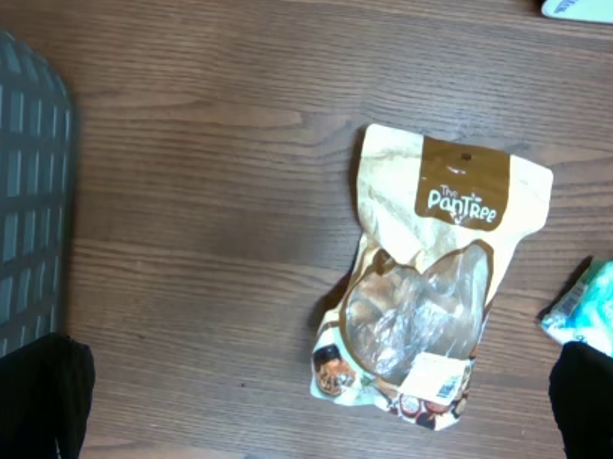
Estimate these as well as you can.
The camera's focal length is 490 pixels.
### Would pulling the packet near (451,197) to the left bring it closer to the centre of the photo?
yes

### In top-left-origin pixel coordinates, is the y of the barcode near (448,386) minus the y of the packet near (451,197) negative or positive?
positive

